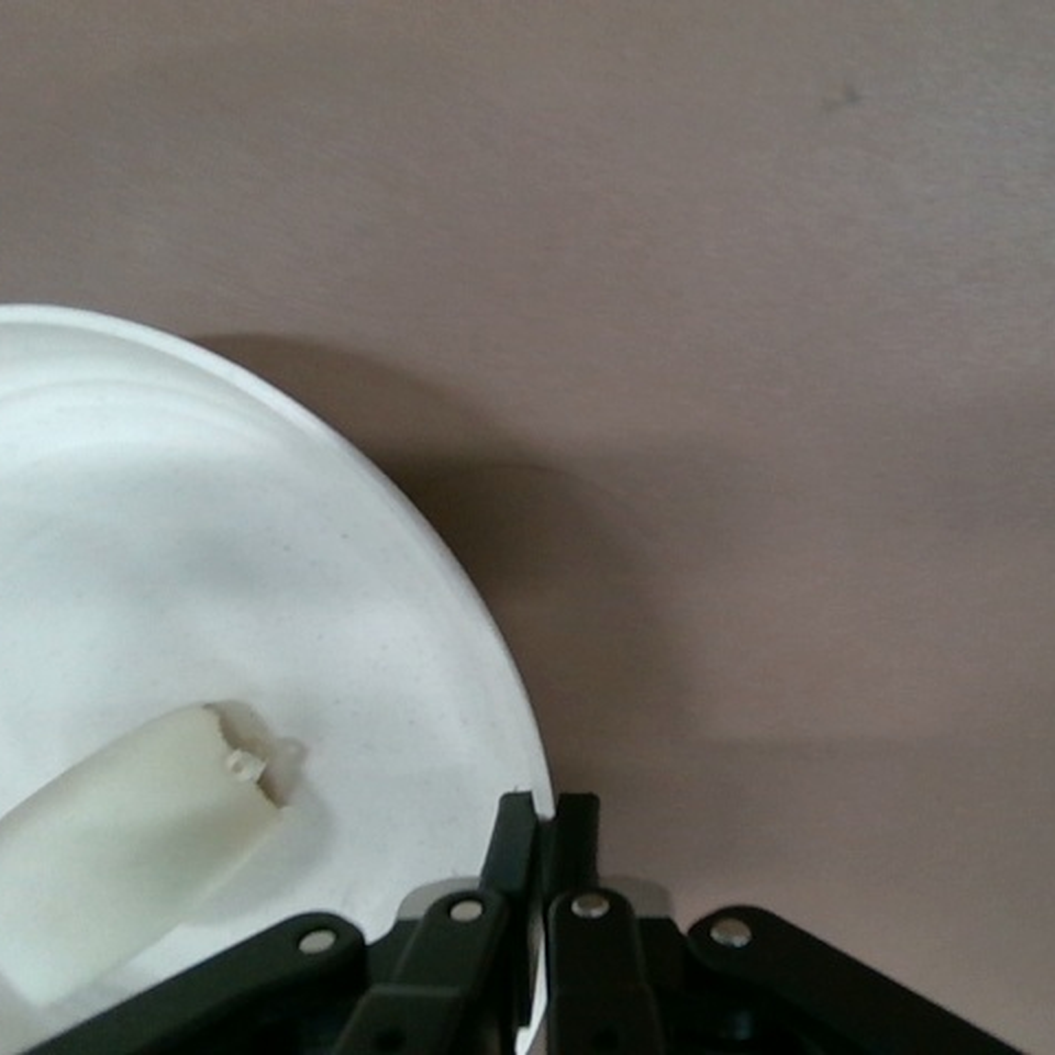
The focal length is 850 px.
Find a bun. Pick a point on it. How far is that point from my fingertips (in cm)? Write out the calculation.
Where the fingertips would meet: at (549, 840), depth ≈ 16.4 cm
Bun: at (117, 847), depth ≈ 16.3 cm
Forward = object depth - fingertip depth = 16.3 - 16.4 = -0.1 cm
Right of the fingertips ≈ -8.4 cm
Down from the fingertips ≈ 0.2 cm
Straight-line distance = √(forward² + right² + down²) = √((-0.1)² + (-8.4)² + 0.2²) = 8.4 cm
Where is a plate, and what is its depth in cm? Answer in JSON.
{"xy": [161, 528], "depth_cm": 16.9}
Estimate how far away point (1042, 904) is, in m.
0.19
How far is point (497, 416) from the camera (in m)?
0.18
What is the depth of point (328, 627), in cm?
17.2
